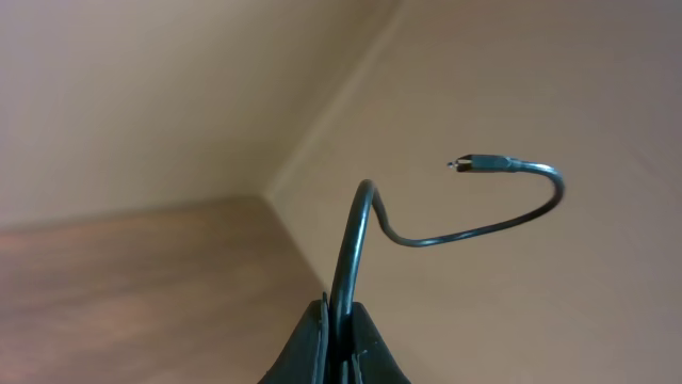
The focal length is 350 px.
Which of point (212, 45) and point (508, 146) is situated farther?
point (508, 146)

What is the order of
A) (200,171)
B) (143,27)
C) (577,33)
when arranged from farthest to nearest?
(200,171)
(577,33)
(143,27)

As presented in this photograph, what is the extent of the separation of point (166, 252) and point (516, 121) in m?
0.586

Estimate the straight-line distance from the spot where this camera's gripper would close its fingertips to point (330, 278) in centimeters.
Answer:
63.8

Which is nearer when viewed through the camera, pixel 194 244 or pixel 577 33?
pixel 577 33

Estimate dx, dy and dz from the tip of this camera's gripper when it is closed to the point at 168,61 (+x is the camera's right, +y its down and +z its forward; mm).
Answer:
(-200, -189, 313)

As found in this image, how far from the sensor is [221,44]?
435 millimetres

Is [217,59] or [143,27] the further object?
[217,59]

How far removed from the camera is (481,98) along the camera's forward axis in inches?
21.24

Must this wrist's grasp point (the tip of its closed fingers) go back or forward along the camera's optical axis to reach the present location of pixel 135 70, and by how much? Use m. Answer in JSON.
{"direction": "forward", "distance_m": 0.297}

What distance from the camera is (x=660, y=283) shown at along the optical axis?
0.441m

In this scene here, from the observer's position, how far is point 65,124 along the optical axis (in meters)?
0.387

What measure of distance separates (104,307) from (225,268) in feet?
0.621

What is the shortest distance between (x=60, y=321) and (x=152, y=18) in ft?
1.225

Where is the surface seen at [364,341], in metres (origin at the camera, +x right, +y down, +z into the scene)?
(0.005, 0.030, 0.068)

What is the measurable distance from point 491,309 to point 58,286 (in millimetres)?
619

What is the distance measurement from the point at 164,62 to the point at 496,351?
629 millimetres

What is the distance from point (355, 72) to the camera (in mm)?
639

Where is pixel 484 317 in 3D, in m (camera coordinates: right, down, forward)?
(0.237, 0.204, 0.555)

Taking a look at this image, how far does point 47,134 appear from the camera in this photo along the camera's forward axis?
383mm

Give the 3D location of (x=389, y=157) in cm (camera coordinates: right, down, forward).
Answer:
(9.4, -6.1, 62.9)

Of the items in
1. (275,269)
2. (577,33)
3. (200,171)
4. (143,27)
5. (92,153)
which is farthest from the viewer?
(275,269)

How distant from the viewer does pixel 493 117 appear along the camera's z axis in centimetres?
53.2

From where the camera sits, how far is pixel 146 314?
479 mm

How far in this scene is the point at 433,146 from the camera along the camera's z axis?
58.4cm

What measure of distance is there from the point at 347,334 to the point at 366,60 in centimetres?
61.4

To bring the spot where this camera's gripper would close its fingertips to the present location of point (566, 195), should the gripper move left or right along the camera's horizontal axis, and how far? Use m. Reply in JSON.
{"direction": "right", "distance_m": 0.326}
